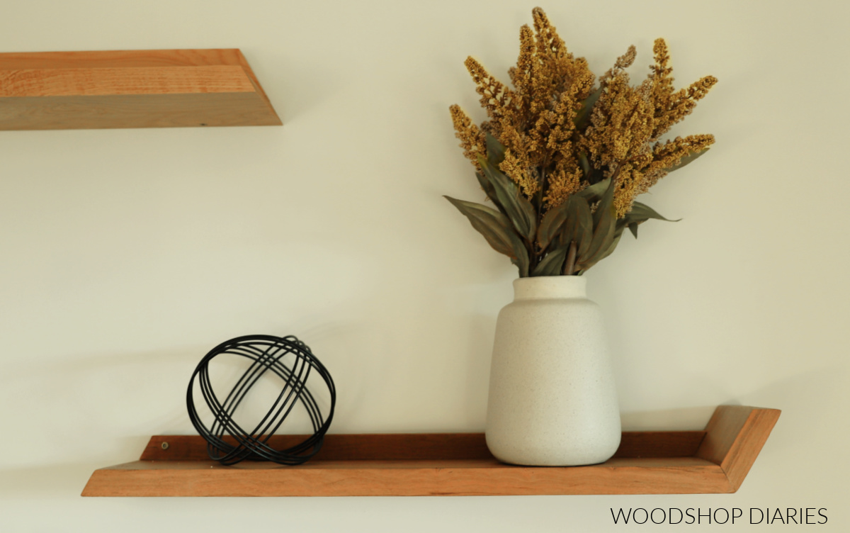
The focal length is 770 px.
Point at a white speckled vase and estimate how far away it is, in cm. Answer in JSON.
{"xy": [552, 378], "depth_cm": 68.7}
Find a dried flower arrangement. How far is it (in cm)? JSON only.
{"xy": [571, 150], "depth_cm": 72.5}
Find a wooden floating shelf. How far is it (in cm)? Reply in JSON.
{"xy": [455, 467], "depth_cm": 67.4}
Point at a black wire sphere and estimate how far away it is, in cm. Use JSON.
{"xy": [292, 395], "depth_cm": 78.7}
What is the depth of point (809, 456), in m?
0.77
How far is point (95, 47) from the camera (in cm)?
81.3
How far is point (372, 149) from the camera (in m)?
0.81
